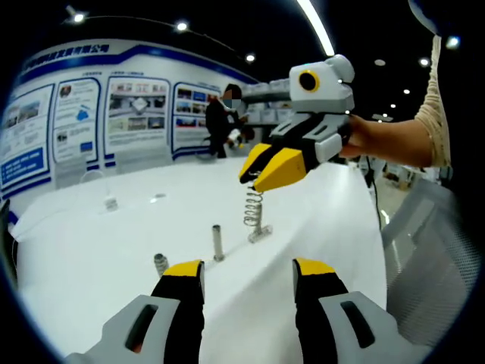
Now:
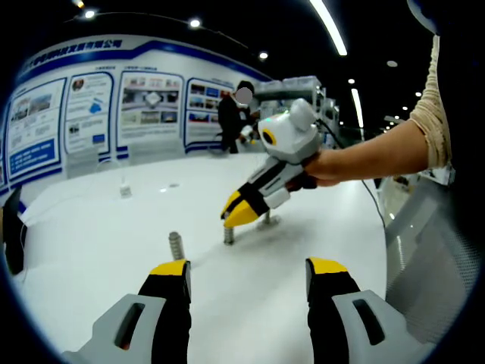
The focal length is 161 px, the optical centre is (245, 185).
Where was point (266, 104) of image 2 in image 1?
[253, 107]
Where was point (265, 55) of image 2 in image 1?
[252, 57]
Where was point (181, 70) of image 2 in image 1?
[168, 75]
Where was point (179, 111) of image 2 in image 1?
[167, 116]
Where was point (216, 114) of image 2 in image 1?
[203, 118]
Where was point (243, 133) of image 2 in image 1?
[231, 137]
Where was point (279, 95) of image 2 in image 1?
[266, 98]
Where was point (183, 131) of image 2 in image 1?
[170, 137]
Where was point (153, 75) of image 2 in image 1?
[140, 80]
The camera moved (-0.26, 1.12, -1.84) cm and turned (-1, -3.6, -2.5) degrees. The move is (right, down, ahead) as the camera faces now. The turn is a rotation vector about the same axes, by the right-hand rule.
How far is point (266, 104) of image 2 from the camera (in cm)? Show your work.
Match in image 1: (253, 107)
Lens distortion: too large to triangulate
Depth by eye ~ 303.3 cm
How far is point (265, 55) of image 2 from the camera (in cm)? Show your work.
Match in image 1: (252, 57)
Lens distortion: too large to triangulate
Depth by eye ~ 235.4 cm
